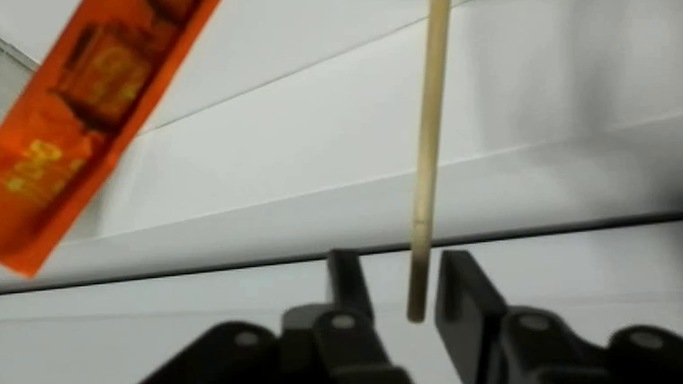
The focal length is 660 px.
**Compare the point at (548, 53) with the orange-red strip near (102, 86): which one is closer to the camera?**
the orange-red strip near (102, 86)

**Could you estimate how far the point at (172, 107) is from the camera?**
542mm

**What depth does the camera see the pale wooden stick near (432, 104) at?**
159mm

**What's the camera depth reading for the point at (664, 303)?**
326mm

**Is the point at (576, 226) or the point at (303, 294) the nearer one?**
the point at (576, 226)

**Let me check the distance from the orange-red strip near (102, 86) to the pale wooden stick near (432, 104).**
75mm

